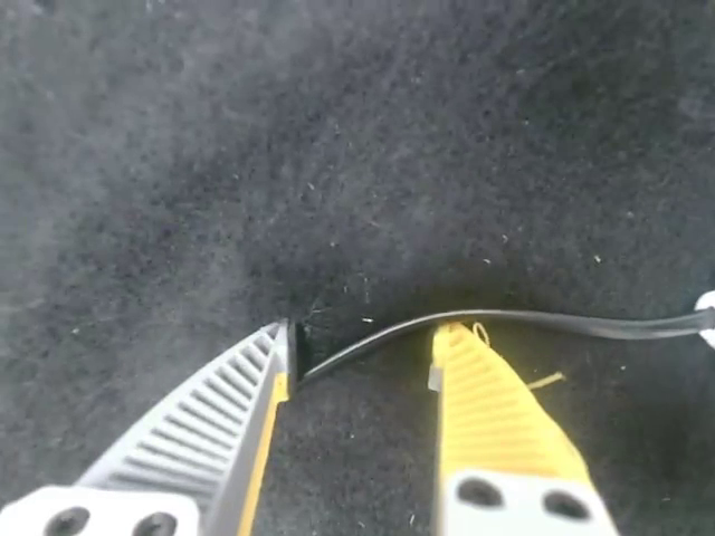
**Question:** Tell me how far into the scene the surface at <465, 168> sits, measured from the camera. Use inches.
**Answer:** 4.9 in.

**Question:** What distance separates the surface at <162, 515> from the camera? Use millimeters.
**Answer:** 69 mm.

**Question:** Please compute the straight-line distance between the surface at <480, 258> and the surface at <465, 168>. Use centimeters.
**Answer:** 2.3 cm.

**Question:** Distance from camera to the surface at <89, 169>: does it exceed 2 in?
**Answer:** Yes.

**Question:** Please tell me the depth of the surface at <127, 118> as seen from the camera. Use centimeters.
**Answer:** 12.5 cm.

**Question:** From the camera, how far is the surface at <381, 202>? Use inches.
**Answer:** 5.0 in.

